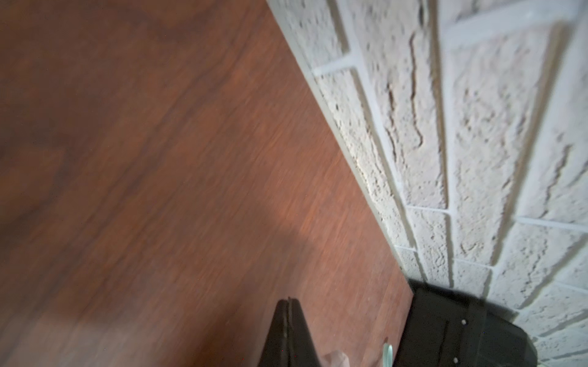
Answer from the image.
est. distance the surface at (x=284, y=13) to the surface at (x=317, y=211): 5.1 inches
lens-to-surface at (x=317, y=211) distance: 6.6 inches
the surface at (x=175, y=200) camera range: 3.6 inches
